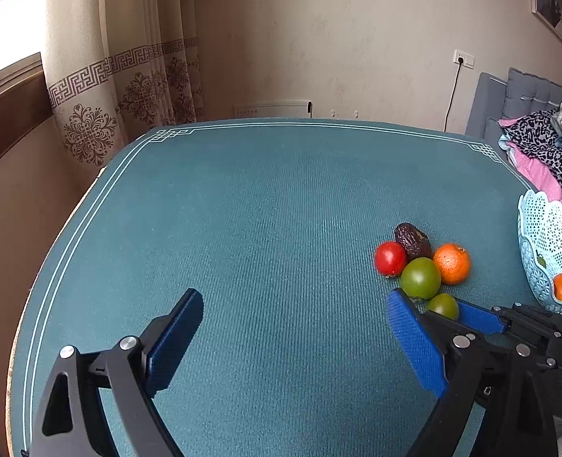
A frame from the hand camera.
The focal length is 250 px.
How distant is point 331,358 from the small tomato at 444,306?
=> approx. 3.7in
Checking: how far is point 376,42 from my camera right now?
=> approx. 38.1in
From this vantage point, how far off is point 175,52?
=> approx. 27.2in
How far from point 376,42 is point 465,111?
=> approx. 31.5in
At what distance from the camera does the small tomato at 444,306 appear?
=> approx. 5.8in
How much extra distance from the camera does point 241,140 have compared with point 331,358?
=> approx. 8.2in
